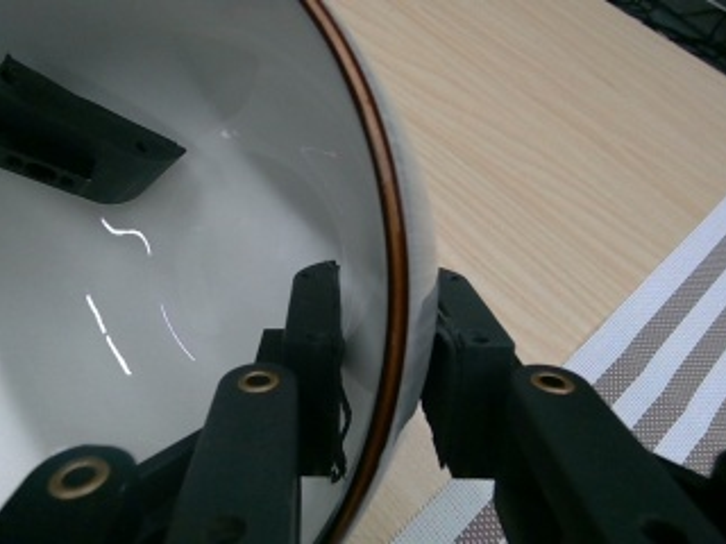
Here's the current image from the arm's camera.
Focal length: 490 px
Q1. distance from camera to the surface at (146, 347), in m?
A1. I'd say 0.155 meters.

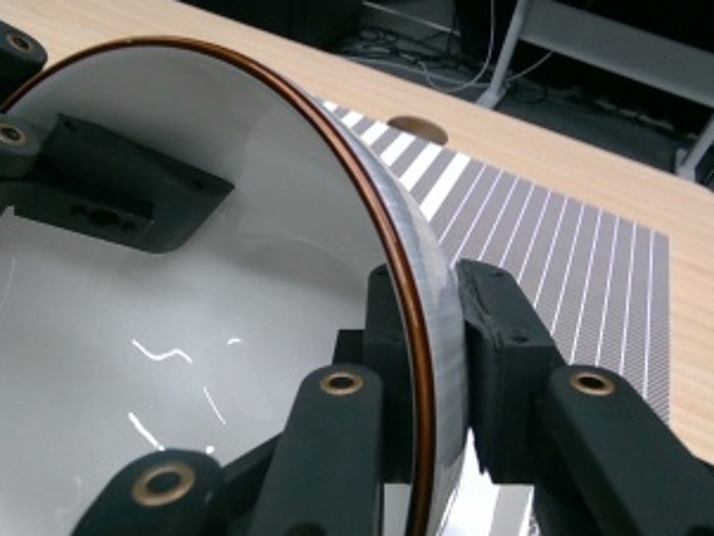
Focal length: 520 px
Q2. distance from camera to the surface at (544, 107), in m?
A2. I'd say 2.012 meters.

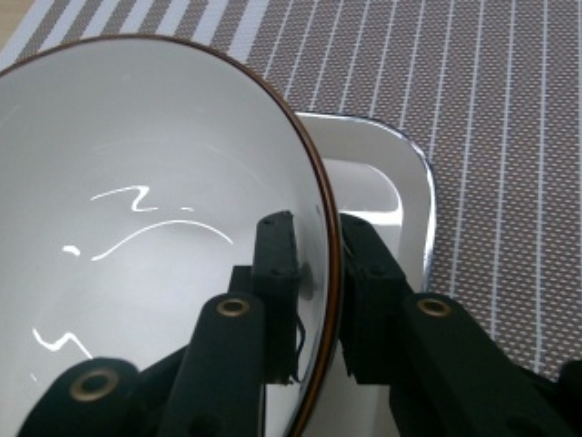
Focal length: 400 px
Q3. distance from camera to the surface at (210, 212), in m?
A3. I'd say 0.118 meters.

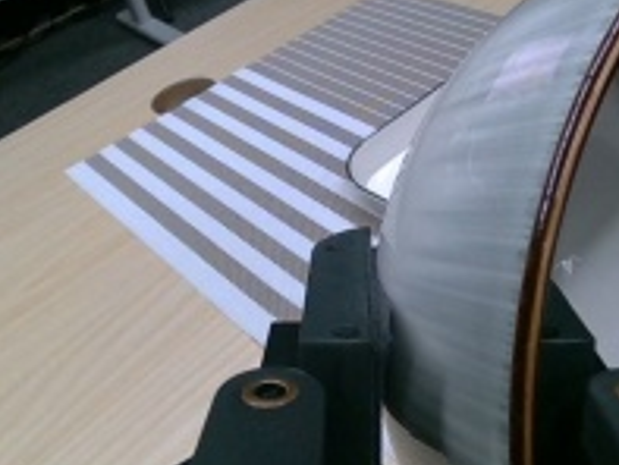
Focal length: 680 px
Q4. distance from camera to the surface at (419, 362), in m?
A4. I'd say 0.082 meters.

